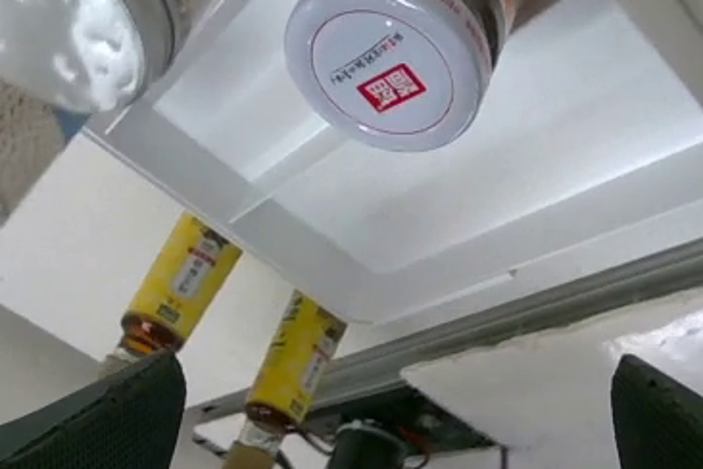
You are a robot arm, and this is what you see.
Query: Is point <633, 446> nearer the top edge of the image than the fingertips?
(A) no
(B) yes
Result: (A) no
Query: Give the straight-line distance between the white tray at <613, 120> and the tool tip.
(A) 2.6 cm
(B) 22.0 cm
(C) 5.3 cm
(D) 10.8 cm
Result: (B) 22.0 cm
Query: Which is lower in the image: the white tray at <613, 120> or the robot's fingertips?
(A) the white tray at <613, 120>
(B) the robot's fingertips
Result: (B) the robot's fingertips
